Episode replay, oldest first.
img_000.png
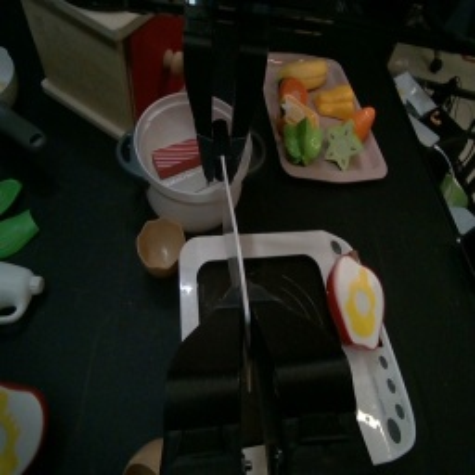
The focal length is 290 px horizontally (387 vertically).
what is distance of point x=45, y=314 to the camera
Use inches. 8.7 inches
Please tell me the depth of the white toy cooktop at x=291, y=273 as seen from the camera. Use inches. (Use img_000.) 9.9 inches
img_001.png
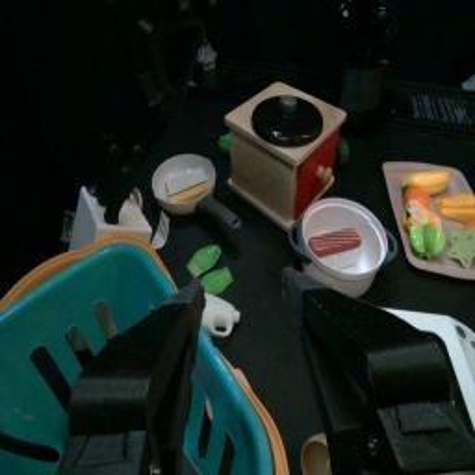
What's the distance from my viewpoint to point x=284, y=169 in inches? 15.6 inches
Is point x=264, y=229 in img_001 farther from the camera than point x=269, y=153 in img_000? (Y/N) Y
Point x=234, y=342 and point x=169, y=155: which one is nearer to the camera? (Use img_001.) point x=234, y=342
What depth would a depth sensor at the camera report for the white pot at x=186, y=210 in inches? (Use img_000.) 9.6 inches
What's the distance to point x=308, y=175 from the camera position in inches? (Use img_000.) 11.6 inches
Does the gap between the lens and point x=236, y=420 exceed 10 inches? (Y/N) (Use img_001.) N
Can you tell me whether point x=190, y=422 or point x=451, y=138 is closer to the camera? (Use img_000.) point x=190, y=422
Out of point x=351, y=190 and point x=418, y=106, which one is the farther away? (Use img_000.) point x=418, y=106
